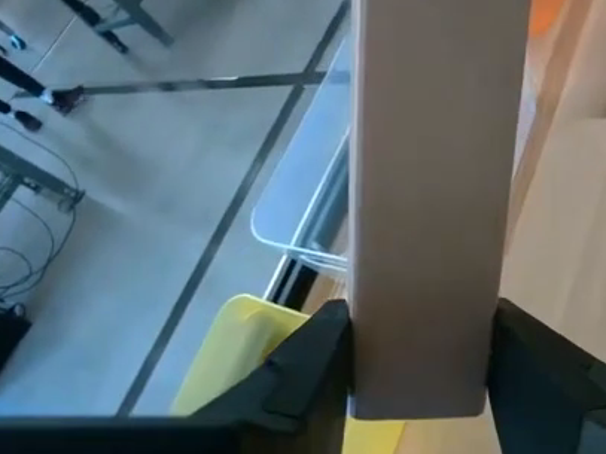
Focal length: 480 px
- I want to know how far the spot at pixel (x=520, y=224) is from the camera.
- approx. 29.8 cm
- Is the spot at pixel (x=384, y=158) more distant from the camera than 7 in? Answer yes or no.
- no
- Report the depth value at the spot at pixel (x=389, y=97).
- approx. 8.2 cm
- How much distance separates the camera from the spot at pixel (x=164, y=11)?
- approx. 380.0 cm
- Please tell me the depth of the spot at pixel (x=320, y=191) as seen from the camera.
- approx. 37.8 cm
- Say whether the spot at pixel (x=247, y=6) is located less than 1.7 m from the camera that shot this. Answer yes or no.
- no
